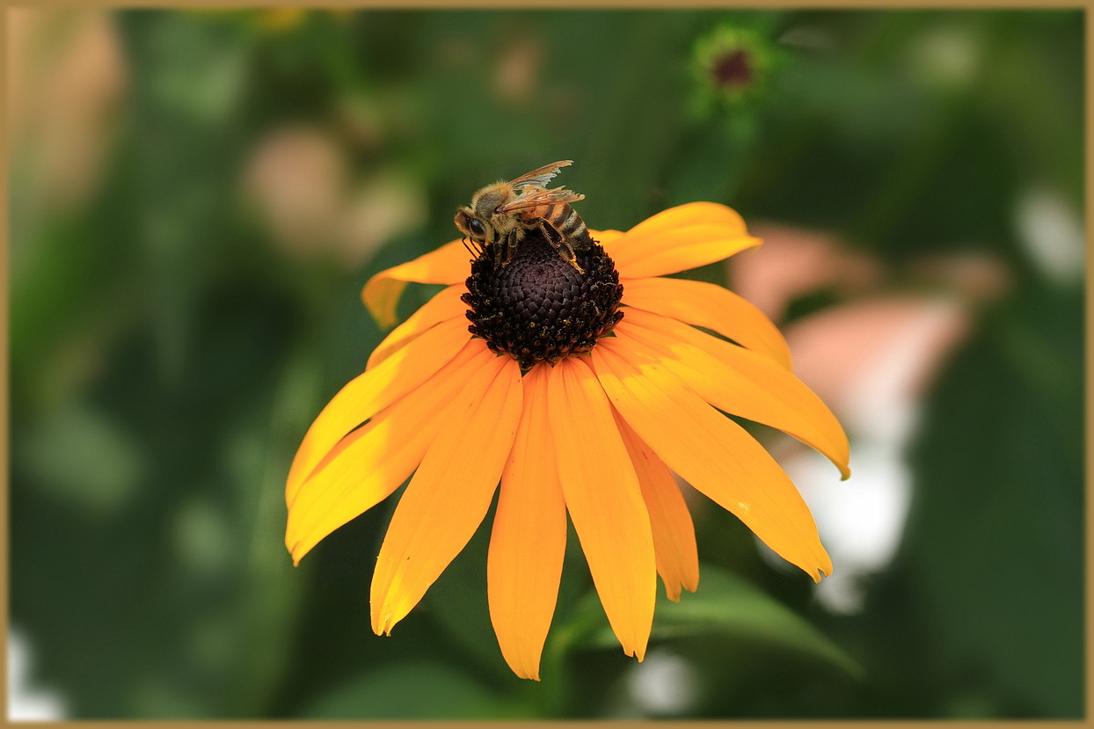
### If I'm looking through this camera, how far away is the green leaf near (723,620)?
0.124 m

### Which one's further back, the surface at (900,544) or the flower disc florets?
the surface at (900,544)

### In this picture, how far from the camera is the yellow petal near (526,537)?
0.111 m

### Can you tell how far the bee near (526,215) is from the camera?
0.122 m

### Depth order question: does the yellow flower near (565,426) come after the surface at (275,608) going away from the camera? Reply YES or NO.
NO

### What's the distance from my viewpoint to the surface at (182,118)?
0.181 m

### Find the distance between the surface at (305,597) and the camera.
0.163 m

